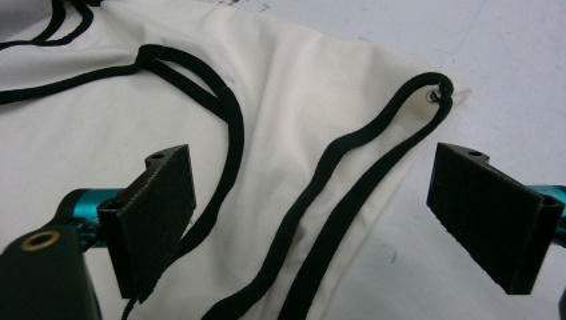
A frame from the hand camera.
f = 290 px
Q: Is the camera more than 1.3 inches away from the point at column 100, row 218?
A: yes
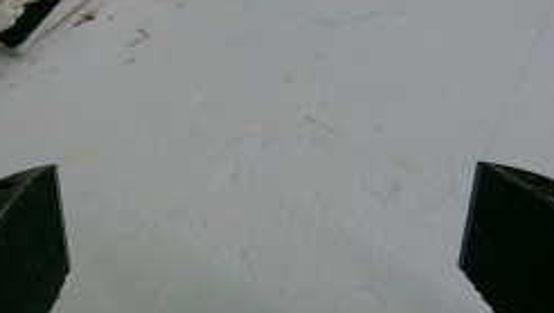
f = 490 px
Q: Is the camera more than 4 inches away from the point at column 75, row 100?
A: yes
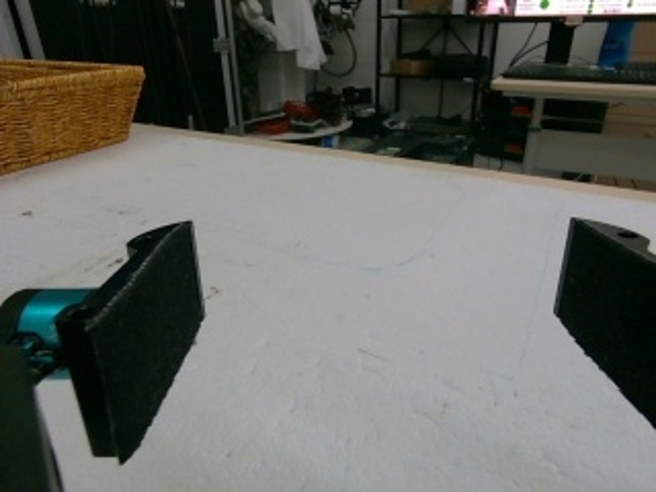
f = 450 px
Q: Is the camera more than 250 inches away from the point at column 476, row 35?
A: no
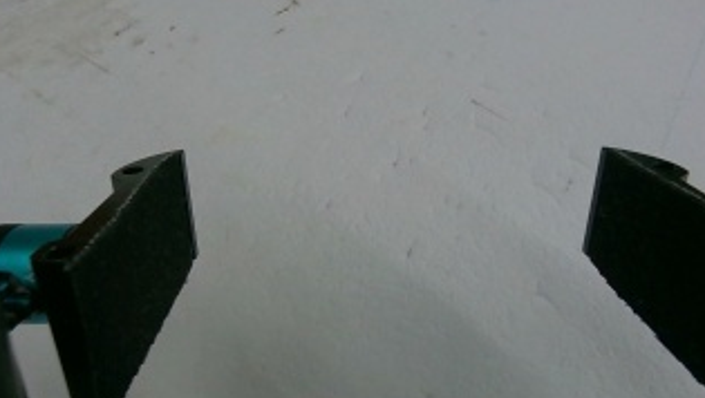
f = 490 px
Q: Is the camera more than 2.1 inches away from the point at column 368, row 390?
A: yes
